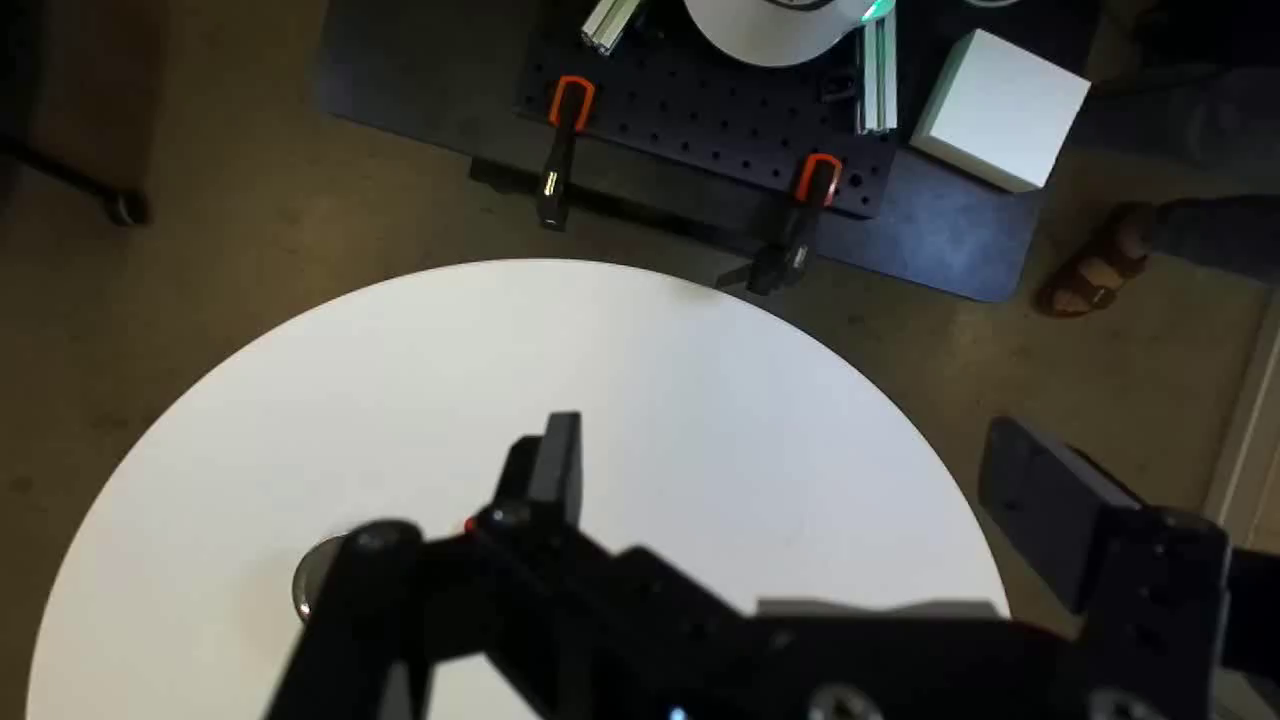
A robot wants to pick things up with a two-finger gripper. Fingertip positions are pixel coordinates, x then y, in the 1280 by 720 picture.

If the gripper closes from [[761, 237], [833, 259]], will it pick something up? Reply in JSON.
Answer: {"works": true}

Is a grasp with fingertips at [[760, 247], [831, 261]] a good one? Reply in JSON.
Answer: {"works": true}

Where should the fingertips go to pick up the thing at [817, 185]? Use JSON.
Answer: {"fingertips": [[785, 212], [827, 223]]}

